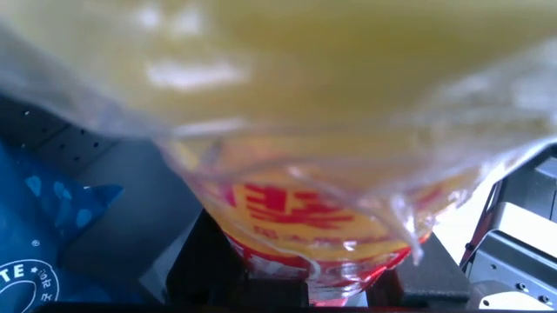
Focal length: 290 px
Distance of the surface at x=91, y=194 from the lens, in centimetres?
28.2 cm.
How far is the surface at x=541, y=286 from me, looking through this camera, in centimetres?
33.1 cm.
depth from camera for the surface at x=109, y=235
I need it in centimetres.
28.3 cm.
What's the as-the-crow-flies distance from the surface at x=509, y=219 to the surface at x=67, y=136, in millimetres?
536 mm.
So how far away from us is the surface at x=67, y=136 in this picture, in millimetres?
301 mm.
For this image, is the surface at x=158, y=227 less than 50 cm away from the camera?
Yes.
